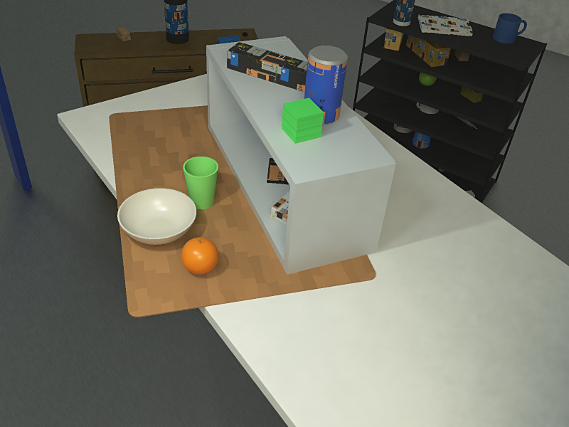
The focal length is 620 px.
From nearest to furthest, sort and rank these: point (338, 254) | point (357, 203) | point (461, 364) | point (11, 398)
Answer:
point (461, 364)
point (357, 203)
point (338, 254)
point (11, 398)

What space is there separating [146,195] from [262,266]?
26.8cm

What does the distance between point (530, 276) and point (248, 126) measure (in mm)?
675

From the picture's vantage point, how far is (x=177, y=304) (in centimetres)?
101.9

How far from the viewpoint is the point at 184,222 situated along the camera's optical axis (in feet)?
3.787

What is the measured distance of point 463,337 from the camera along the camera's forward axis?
100.8 cm

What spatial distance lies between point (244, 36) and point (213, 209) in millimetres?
1470

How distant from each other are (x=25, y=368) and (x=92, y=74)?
1.098 metres

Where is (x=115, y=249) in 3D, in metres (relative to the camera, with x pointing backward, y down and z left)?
(-2.312, 0.135, 0.633)

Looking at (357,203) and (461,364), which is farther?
(357,203)

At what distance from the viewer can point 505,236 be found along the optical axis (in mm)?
1202

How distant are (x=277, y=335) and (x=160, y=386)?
1024 millimetres

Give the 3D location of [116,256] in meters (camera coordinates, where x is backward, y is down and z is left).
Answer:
(-2.284, 0.159, 0.623)

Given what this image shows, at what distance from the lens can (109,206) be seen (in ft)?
8.184

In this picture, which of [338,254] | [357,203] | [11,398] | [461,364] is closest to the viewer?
[461,364]

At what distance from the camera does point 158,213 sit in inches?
46.34

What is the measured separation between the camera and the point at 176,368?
1935mm

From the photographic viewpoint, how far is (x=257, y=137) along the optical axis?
137.1 cm

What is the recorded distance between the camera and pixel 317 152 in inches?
40.20

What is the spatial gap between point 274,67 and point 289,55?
128mm

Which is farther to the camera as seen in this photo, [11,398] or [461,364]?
[11,398]

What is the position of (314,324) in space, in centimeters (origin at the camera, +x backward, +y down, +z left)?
(-101.0, 18.1, -4.8)

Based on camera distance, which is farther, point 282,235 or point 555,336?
point 282,235
